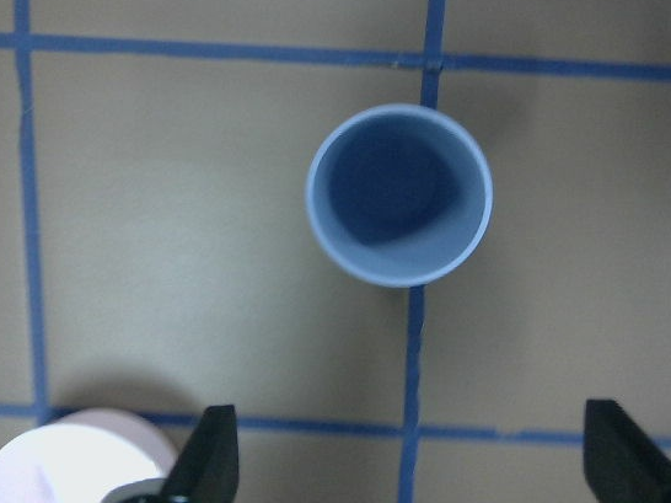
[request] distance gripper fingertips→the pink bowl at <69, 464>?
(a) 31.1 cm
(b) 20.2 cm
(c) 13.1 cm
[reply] (a)
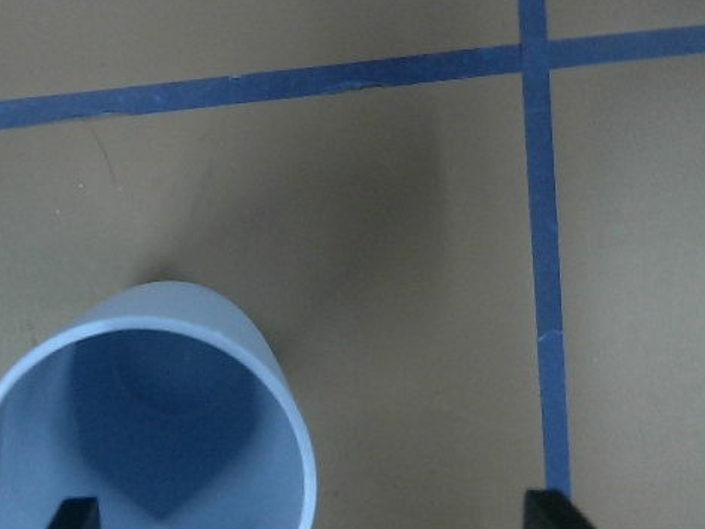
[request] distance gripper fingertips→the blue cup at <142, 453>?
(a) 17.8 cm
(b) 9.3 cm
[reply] (b)
